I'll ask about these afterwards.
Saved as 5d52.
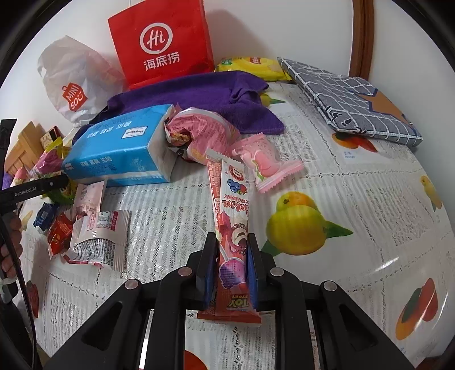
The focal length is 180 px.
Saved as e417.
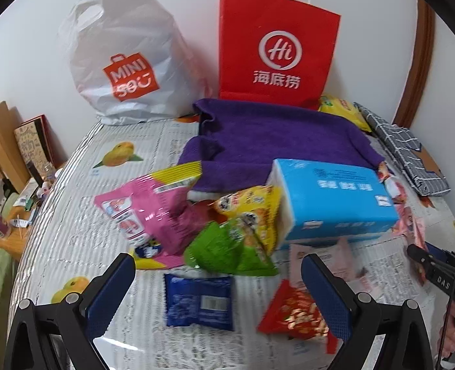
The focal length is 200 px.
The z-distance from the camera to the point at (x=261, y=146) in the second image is 32.4 cm.
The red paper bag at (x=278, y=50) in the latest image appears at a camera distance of 31.2 cm.
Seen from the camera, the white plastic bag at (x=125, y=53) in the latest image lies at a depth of 24.7 cm.
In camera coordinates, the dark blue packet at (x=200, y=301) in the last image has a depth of 14.2 cm.
